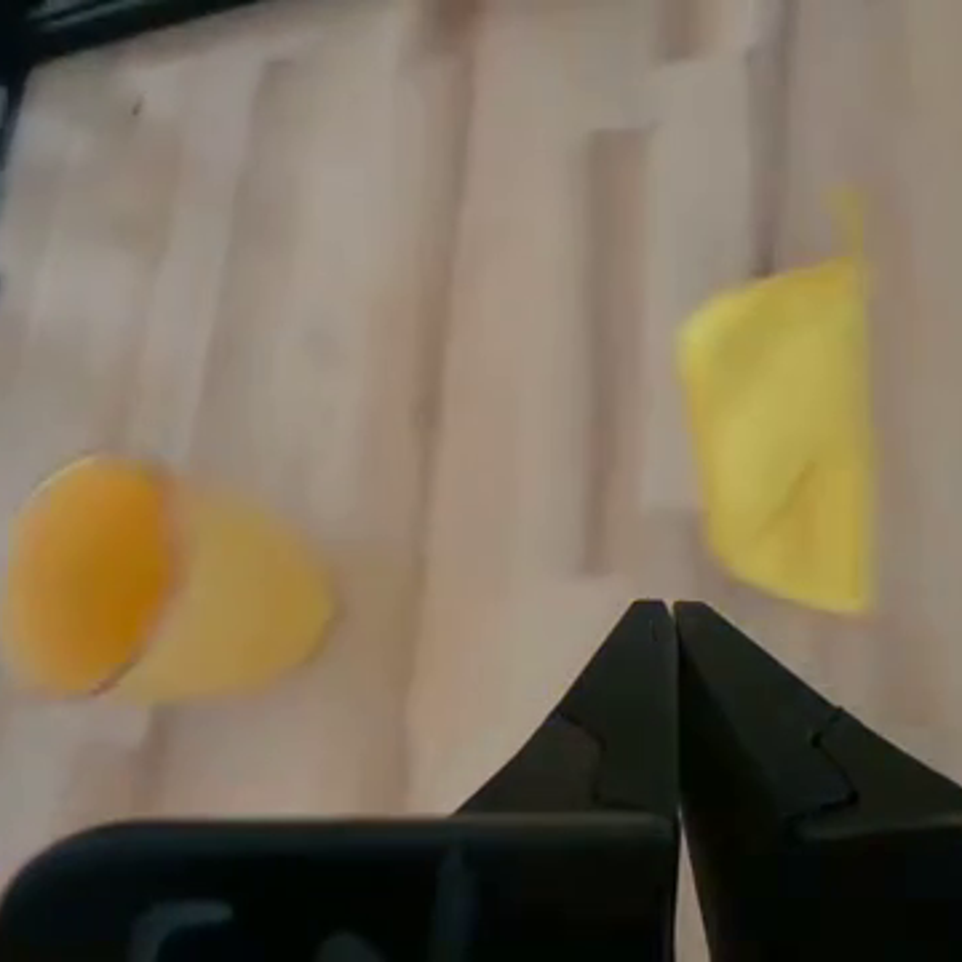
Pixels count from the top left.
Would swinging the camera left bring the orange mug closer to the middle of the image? yes
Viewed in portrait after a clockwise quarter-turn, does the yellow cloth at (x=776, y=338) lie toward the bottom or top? bottom
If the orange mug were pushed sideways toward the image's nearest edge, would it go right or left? left
